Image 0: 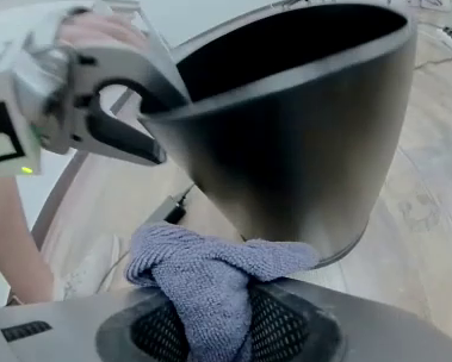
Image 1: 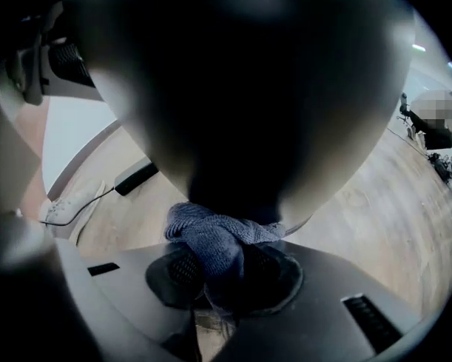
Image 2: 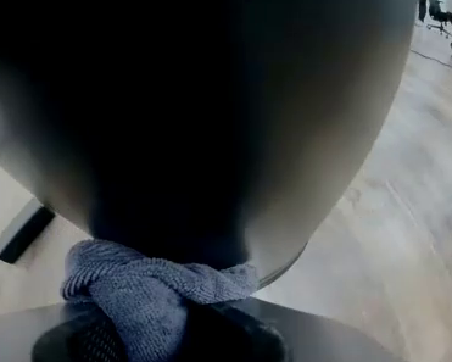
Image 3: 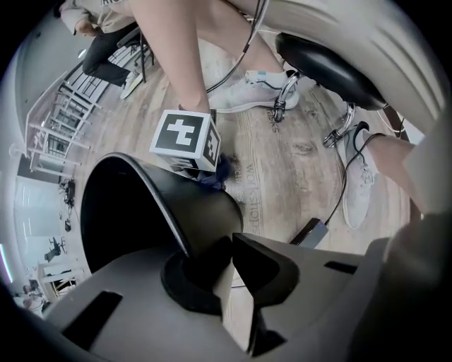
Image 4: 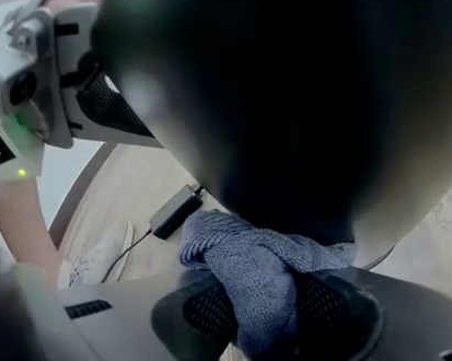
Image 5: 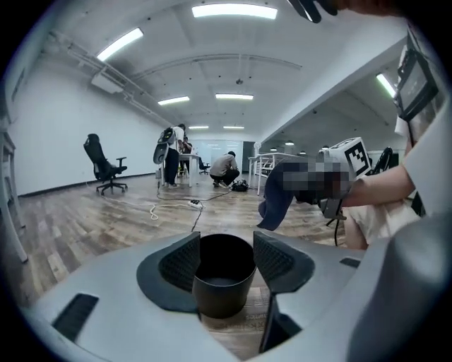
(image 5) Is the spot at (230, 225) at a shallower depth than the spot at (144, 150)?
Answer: yes
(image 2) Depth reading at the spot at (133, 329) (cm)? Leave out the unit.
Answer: 5.2
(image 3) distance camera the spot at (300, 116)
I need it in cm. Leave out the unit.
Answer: 29.4
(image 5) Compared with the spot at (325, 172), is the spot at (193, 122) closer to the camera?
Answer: no
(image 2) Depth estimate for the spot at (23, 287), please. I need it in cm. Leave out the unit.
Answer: 12.4
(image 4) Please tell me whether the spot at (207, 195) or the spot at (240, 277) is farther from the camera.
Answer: spot at (207, 195)
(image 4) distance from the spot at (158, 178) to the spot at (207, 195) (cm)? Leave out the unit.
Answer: 22.7
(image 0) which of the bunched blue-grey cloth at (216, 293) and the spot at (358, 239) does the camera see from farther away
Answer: spot at (358, 239)
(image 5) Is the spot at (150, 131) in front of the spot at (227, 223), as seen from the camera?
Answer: no
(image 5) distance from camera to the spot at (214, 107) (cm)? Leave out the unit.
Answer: 386.9
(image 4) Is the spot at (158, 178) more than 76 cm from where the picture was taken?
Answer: no
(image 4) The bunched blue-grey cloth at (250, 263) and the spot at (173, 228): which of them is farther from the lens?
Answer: spot at (173, 228)
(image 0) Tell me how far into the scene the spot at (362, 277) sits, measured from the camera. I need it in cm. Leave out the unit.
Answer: 19.0
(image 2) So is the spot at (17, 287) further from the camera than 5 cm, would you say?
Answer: yes
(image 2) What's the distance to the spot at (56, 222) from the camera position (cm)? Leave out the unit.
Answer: 19.4
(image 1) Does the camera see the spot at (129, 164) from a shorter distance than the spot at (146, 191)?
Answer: no
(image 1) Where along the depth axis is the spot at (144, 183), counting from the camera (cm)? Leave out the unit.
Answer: 23.4
